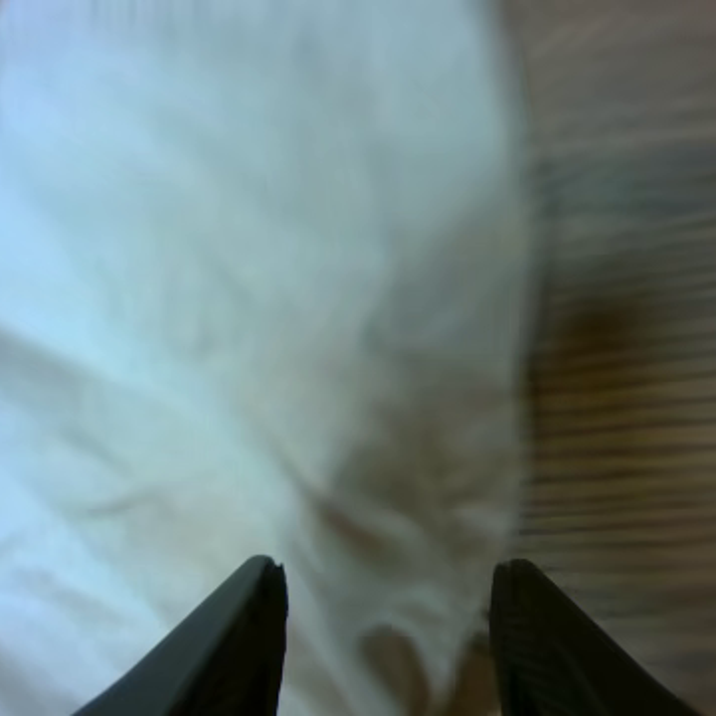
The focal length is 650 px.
Operator: Distance and direction, both horizontal and vertical, from the gripper's aim to the cloth seen at <142, 237>?
Robot: Left by 6.1 centimetres; up by 3.1 centimetres.
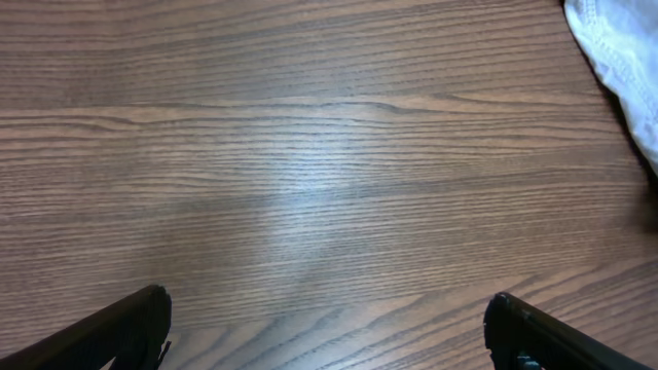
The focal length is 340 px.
Operator: Distance and direction, both horizontal and vertical, from the gripper's aim to the cloth seen at <613, 25>?
Robot: Right by 28.2 centimetres; up by 7.1 centimetres.
